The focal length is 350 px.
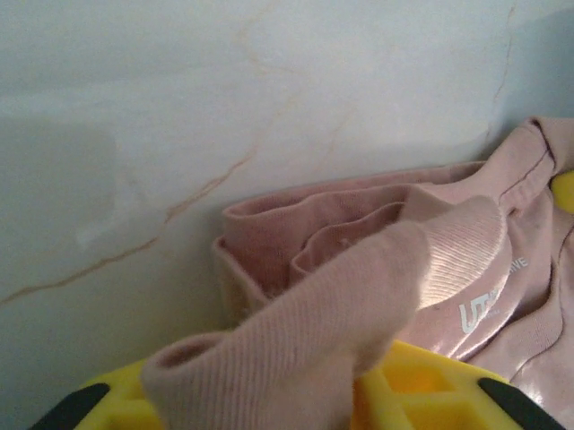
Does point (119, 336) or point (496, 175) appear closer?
point (119, 336)

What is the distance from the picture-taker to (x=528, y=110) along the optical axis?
17.6 centimetres

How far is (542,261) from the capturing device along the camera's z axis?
15.6 cm

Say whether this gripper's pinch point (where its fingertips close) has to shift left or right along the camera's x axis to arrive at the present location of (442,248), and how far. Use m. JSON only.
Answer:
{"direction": "right", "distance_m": 0.030}

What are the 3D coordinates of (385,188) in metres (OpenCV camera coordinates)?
(0.031, -0.008, 0.112)

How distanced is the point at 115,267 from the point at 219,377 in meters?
0.039

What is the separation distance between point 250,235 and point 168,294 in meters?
0.023

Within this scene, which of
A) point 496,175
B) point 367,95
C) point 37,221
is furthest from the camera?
point 496,175

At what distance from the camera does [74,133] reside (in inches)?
2.63

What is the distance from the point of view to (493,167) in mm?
142

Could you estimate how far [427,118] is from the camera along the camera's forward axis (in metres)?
0.129

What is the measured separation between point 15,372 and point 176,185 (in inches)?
1.82

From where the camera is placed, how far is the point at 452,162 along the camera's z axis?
14.1 centimetres

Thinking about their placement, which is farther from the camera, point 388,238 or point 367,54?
point 367,54

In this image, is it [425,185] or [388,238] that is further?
[425,185]

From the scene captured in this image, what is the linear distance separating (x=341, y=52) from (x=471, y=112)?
74 millimetres

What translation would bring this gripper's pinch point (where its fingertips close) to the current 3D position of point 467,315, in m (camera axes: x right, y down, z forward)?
(0.057, -0.002, 0.021)

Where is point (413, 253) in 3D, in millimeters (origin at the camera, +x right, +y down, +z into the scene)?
(23, 7, 65)

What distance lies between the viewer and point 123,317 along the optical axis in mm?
75

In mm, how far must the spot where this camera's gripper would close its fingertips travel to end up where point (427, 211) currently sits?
53

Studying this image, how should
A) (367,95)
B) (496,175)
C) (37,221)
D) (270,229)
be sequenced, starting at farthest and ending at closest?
(496,175), (367,95), (270,229), (37,221)

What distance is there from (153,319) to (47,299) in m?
0.021

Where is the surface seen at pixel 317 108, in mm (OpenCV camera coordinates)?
(8, -30, 100)

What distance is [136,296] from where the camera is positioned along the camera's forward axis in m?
0.076

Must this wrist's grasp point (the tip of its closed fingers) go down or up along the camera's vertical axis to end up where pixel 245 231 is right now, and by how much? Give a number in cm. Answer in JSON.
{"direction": "up", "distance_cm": 3.1}

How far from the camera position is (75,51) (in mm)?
66

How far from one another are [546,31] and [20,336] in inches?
9.63
